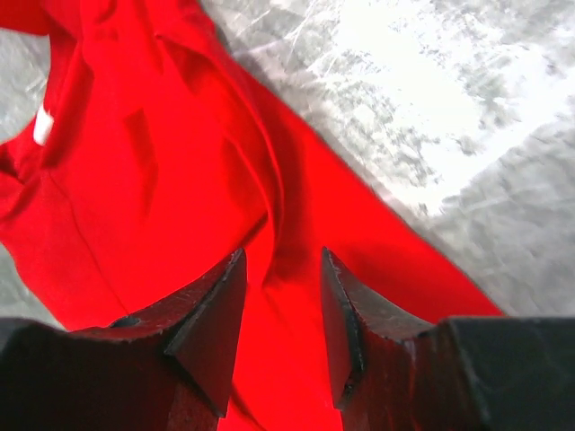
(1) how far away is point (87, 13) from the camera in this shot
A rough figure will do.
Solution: 21 centimetres from the camera.
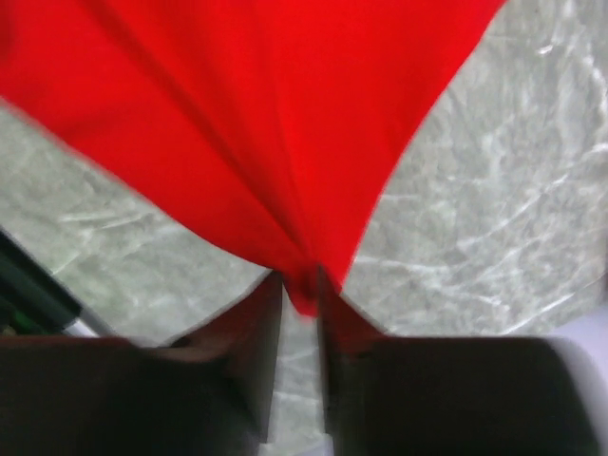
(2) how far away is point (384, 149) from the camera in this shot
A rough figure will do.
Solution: 20 centimetres from the camera.
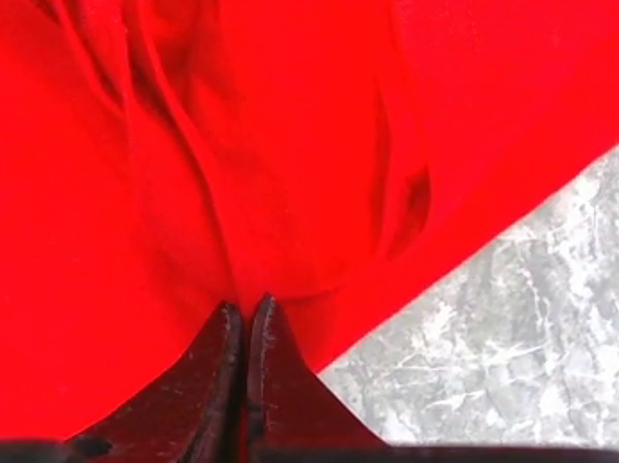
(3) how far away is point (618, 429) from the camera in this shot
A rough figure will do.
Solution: 23 centimetres from the camera.
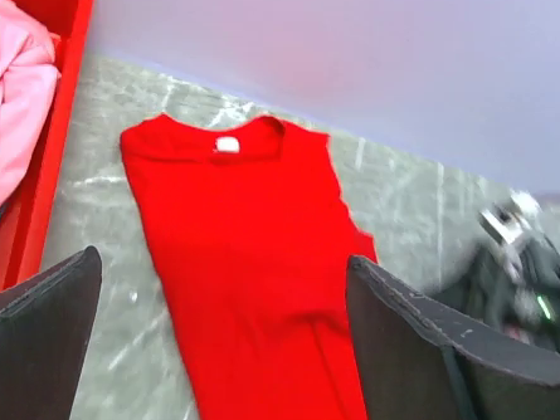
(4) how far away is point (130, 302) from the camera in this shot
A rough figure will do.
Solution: 44 centimetres from the camera.
